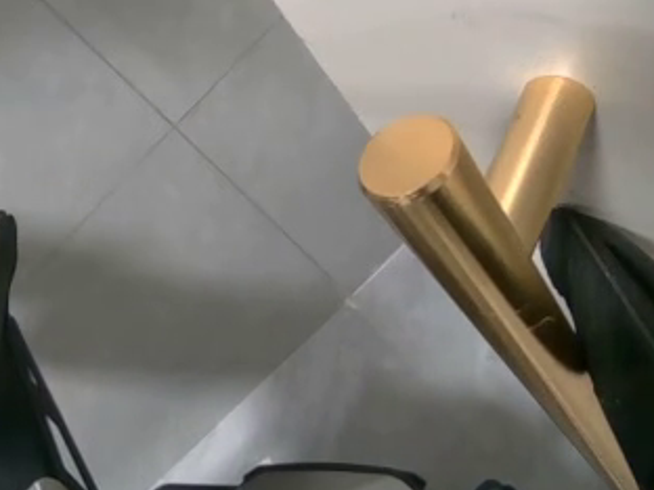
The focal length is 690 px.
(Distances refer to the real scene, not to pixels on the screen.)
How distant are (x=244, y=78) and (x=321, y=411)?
46.9 cm

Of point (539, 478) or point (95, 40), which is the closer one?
point (95, 40)

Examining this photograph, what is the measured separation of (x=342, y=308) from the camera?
90.8cm

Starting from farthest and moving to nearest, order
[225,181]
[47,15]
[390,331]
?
[390,331], [225,181], [47,15]

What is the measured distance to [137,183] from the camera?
65.2 cm

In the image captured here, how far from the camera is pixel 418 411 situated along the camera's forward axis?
85.4 cm

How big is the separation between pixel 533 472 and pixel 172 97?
53.8 centimetres

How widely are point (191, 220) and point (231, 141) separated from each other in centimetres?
9.7

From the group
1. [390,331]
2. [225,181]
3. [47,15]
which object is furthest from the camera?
[390,331]

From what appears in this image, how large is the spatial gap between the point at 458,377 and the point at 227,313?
288mm

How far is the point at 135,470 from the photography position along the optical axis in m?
0.93

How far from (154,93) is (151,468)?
577 millimetres

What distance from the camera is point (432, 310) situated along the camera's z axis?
91.1 cm

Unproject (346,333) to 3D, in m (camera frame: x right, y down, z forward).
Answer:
(0.025, 0.120, 0.933)

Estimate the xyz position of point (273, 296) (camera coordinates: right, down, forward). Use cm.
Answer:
(-6.6, 6.3, 83.3)

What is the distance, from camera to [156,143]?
63.6 cm

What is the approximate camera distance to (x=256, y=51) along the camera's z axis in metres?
0.63

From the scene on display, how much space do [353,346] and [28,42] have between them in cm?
57.3

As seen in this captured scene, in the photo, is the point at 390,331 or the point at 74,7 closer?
the point at 74,7

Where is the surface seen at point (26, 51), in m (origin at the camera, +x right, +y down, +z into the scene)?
(-0.245, -0.159, 0.530)

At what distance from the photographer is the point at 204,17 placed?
22.96 inches

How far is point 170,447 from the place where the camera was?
3.055 ft

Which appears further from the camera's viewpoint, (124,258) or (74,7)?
(124,258)
